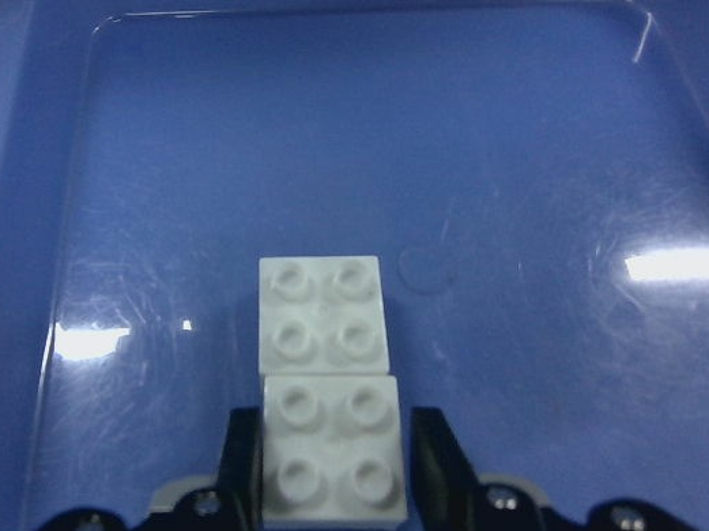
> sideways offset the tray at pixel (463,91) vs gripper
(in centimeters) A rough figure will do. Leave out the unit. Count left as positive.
-5
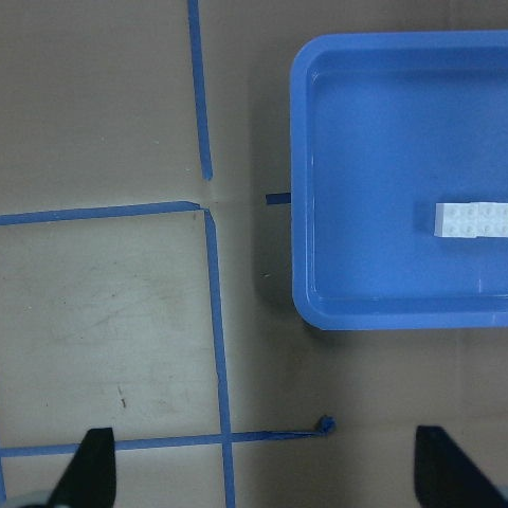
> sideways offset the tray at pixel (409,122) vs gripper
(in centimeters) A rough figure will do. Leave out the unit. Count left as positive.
-16
